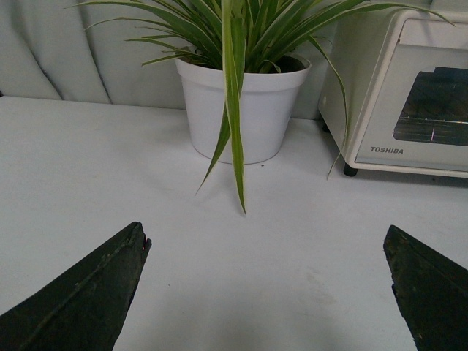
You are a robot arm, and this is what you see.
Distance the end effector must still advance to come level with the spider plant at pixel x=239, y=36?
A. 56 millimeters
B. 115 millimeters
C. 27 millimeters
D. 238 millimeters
D

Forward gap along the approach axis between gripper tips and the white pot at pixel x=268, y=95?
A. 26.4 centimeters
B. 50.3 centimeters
A

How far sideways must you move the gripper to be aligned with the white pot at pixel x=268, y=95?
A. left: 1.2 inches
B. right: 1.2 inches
B

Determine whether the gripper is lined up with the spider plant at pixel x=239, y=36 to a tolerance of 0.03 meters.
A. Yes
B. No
B

